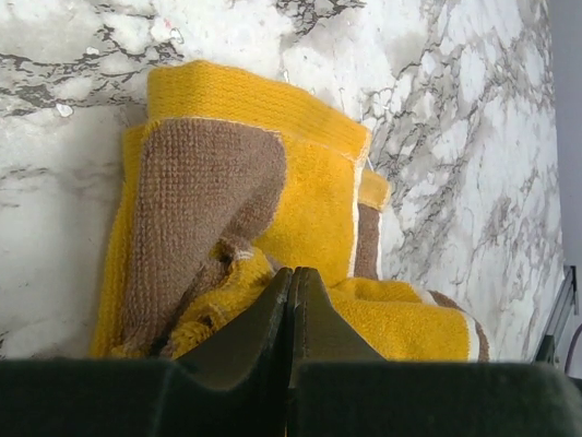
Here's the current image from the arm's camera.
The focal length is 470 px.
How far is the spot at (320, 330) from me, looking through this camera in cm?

9.2 cm

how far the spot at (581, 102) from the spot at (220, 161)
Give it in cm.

74.1 cm

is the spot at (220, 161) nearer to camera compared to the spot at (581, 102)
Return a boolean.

true

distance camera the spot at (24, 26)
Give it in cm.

11.0 cm

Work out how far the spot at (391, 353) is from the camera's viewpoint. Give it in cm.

15.1 cm

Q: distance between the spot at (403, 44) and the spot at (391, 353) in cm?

18.7 cm

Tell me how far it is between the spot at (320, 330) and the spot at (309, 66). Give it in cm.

13.4 cm

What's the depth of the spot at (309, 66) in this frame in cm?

19.6 cm

